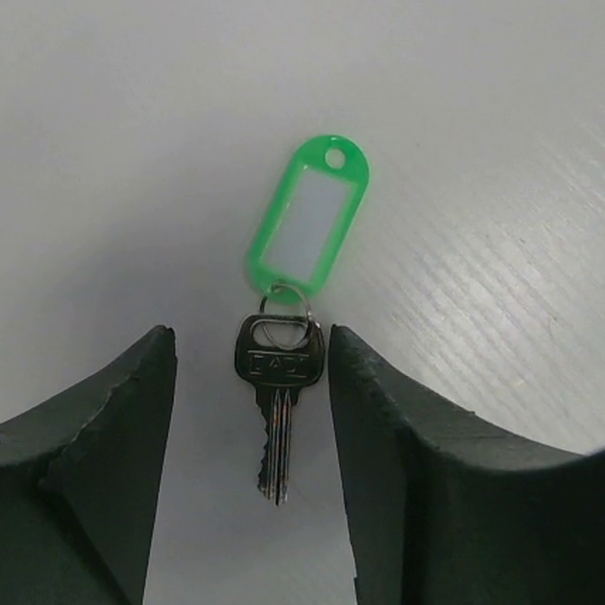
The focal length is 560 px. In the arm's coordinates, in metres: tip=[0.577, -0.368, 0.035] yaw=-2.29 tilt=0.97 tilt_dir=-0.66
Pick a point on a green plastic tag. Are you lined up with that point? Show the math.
Green plastic tag: at (298, 241)
Going straight down, the gripper lands at: (255, 338)
Offset right in the picture ≈ 0.012 m
Offset up in the picture ≈ 0.027 m
Picture right, in the arm's axes = (cos(yaw), sin(yaw)) = (cos(-2.29), sin(-2.29)) = (-0.659, -0.752)
Picture up, in the arm's axes = (-sin(yaw), cos(yaw)) = (0.752, -0.659)
Move = offset right * picture right + offset up * picture up = 0.012 * (-0.659, -0.752) + 0.027 * (0.752, -0.659) = (0.012, -0.027) m
Goal = tip + move = (0.577, -0.368) + (0.012, -0.027) = (0.589, -0.395) m
Length of the move = sqrt(0.012^2 + (-0.027)^2) = 0.030 m
Lined up (within 0.02 m)? 0.030 >= 0.02, so no
